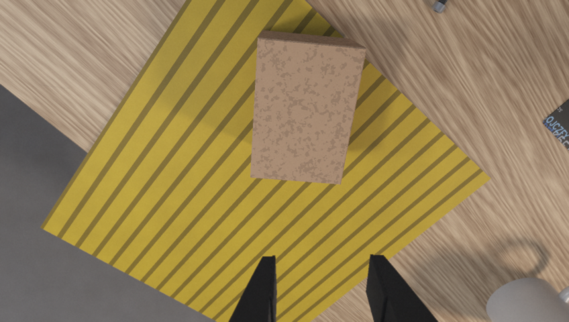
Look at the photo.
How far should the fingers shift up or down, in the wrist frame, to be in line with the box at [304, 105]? 1.4 cm up.
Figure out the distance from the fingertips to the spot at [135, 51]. 24.9 cm.
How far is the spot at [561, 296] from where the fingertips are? 40.4 cm.
